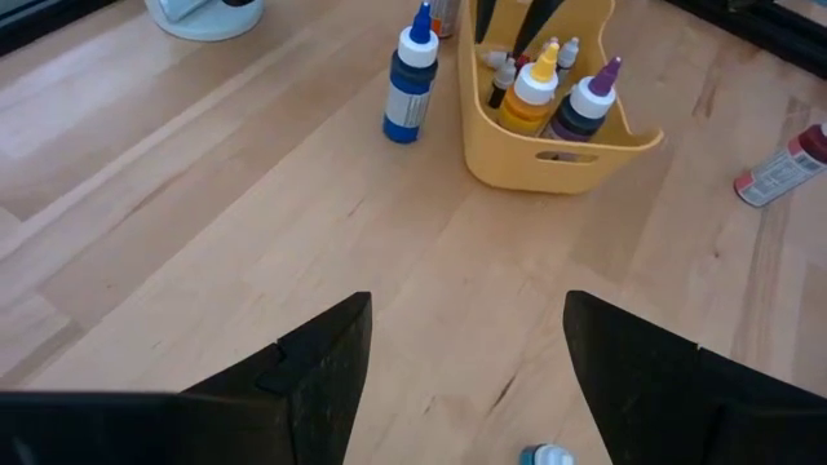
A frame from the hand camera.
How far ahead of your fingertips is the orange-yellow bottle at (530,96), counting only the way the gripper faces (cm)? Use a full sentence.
The gripper's remaining advance to be level with the orange-yellow bottle at (530,96) is 21 cm.

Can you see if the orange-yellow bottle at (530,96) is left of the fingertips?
no

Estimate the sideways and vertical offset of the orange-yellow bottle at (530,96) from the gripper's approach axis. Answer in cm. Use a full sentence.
Aligning the claw with the orange-yellow bottle at (530,96) in the gripper's own frame takes 7 cm right and 5 cm up.

